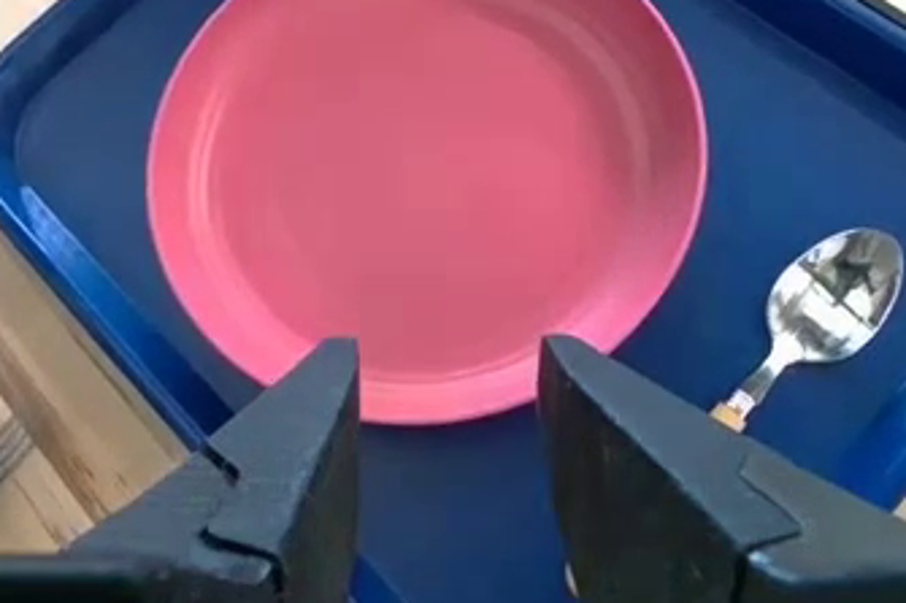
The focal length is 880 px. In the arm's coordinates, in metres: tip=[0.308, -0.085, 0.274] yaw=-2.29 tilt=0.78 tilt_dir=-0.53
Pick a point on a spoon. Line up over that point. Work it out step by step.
Spoon: pixel (818, 298)
Spot straight below the gripper: (532, 527)
Error right in the image ≈ 0.125 m
Error up in the image ≈ 0.087 m
Image right, in the arm's axes = (cos(yaw), sin(yaw)) = (cos(-2.29), sin(-2.29)) = (-0.659, -0.752)
Image up, in the arm's axes = (-sin(yaw), cos(yaw)) = (0.752, -0.659)
Move = error right · image right + error up · image up = 0.125 · (-0.659, -0.752) + 0.087 · (0.752, -0.659) = (-0.017, -0.151) m
New position = tip + move = (0.308, -0.085) + (-0.017, -0.151) = (0.291, -0.236) m
Length of the move = √((-0.017)² + (-0.151)²) = 0.152 m
Lined up to begin with (within 0.02 m)? 0.152 ≥ 0.02, so no
